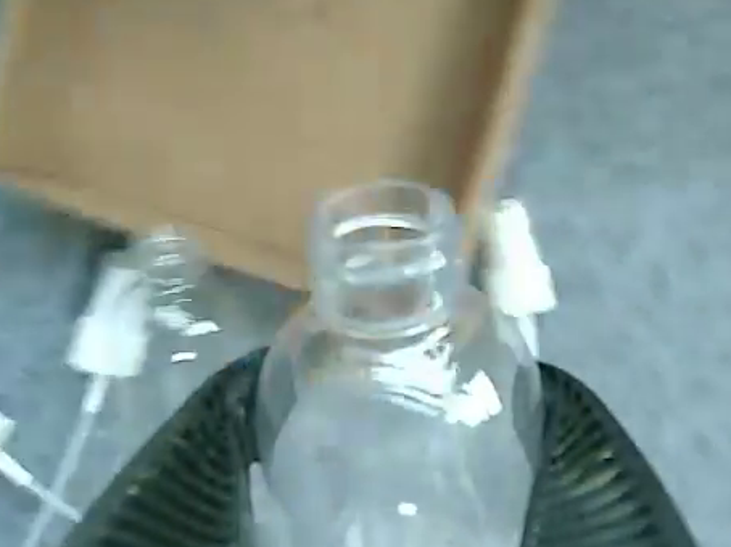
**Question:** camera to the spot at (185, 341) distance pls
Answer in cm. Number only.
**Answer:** 27.3

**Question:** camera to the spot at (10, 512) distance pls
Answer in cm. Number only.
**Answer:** 27.8

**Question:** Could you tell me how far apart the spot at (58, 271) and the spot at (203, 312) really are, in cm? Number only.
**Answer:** 5.2

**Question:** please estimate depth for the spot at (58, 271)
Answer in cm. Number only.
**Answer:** 27.0

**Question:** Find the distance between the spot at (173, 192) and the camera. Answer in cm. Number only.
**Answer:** 26.7

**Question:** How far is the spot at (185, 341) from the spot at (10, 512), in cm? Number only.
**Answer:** 8.7

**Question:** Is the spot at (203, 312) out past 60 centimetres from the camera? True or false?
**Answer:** False.

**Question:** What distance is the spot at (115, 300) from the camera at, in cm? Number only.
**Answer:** 26.3

